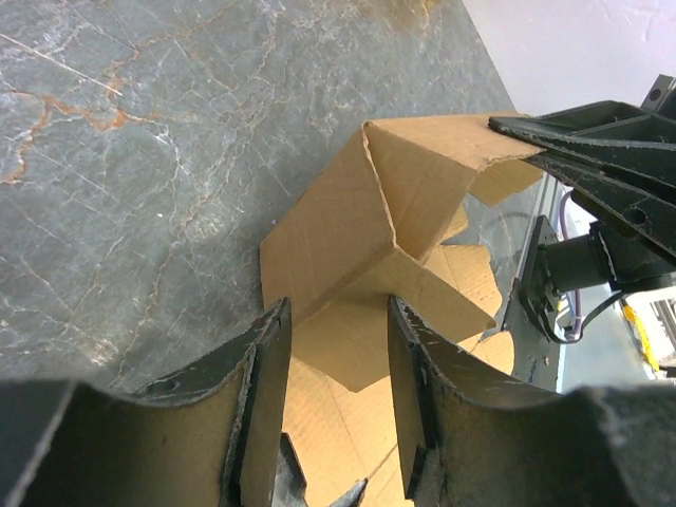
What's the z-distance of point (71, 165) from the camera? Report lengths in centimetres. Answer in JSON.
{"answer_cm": 15.9}
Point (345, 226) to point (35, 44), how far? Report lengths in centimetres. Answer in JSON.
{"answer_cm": 14.3}
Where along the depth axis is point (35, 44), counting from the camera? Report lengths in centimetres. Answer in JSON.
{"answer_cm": 16.2}
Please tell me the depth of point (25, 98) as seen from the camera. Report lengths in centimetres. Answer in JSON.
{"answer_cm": 15.4}
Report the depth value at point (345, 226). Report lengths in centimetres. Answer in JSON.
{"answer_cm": 15.4}
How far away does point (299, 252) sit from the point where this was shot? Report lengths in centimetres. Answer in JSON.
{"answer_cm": 17.8}
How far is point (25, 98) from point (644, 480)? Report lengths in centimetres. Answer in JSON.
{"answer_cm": 20.3}
